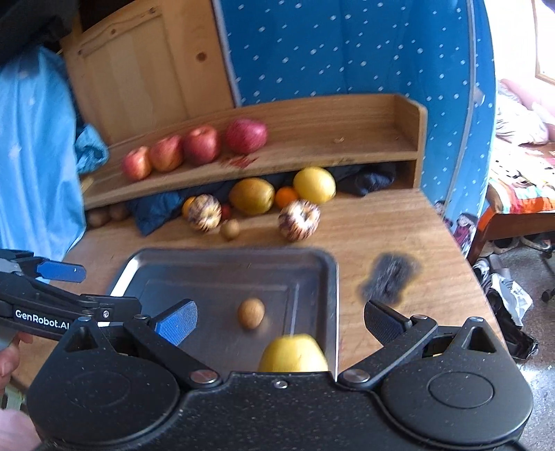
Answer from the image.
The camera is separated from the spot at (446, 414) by 3.7 centimetres.
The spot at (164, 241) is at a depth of 39.2 centimetres.
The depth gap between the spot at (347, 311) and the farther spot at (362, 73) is 11.5 centimetres.
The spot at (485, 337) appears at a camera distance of 6.7 centimetres.
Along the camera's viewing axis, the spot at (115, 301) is 14.7 centimetres out.
